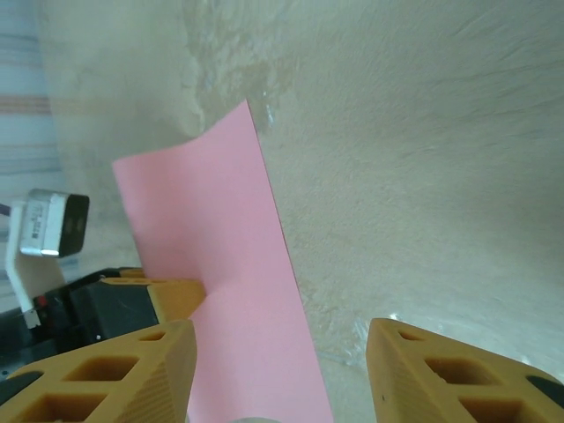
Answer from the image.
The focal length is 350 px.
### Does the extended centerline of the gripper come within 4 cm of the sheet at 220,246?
nope

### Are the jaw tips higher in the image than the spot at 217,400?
yep

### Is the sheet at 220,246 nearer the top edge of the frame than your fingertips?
yep

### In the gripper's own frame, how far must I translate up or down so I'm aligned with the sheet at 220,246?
down by 58 mm

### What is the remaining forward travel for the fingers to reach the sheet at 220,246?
approx. 134 mm

